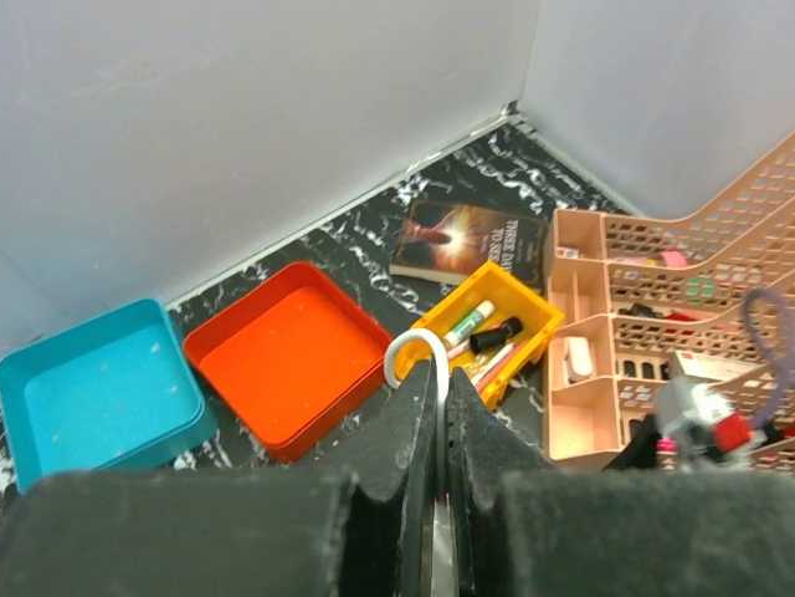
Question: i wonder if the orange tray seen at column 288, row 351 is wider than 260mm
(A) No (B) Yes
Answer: (A) No

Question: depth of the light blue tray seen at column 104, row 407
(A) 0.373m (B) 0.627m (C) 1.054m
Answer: (B) 0.627m

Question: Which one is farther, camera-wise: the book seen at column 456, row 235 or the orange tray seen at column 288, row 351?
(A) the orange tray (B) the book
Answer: (B) the book

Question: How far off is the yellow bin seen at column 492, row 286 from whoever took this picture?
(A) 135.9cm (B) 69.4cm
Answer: (B) 69.4cm

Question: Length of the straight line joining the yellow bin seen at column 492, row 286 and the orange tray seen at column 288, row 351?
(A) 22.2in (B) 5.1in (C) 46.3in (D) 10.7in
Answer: (D) 10.7in

